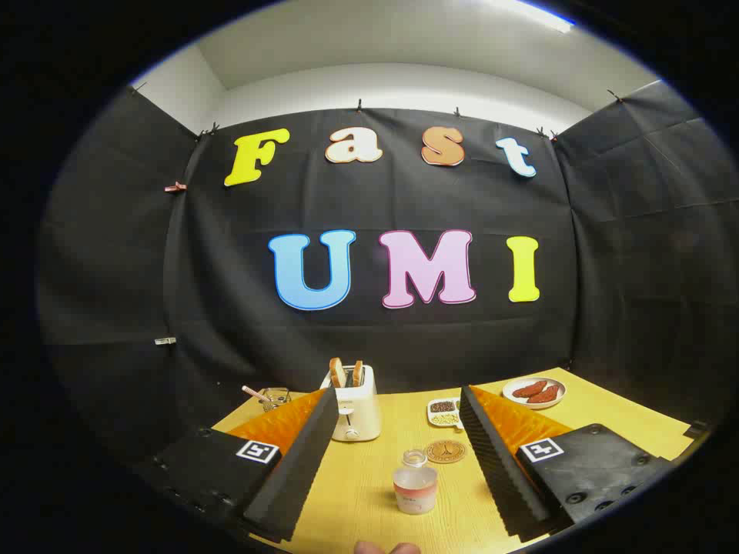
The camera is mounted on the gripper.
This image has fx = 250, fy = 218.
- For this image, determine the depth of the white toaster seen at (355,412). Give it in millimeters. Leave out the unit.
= 457
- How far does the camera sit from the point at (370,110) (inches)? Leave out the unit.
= 36.3
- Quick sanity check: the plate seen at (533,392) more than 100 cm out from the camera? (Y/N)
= N
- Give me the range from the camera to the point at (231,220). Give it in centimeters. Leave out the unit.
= 84.4
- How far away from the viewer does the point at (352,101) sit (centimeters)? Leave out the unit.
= 96.2
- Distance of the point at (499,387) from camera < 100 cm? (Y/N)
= Y
